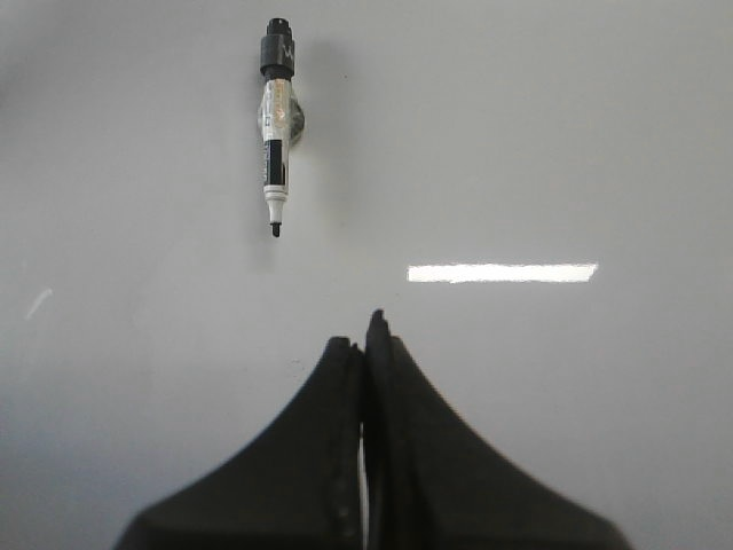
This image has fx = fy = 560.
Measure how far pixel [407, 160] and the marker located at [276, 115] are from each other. 8.7 cm
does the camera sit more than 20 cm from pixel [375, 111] yes
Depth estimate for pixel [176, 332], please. 35.2 cm
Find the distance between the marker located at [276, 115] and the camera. 34.2 cm
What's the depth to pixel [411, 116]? 36.7 cm
